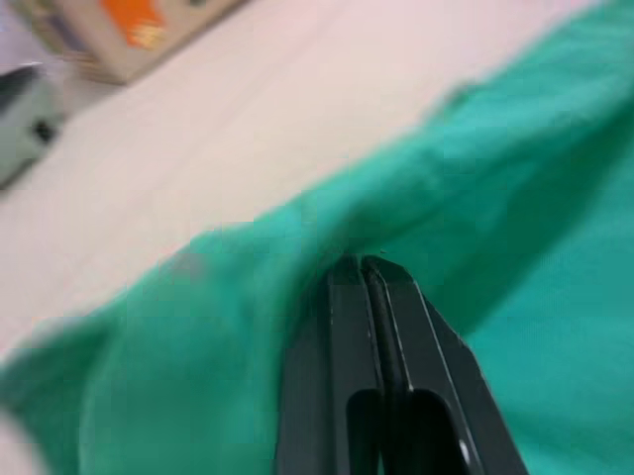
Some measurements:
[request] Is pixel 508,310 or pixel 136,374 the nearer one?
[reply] Pixel 136,374.
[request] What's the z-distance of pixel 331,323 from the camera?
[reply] About 0.065 m.
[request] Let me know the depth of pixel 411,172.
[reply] About 0.093 m.
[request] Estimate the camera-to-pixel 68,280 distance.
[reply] About 0.255 m.
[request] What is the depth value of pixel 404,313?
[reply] About 0.068 m.
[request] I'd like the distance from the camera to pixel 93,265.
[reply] About 0.257 m.
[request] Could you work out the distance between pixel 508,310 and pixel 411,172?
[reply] About 0.045 m.
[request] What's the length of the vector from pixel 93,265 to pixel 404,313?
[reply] About 0.251 m.
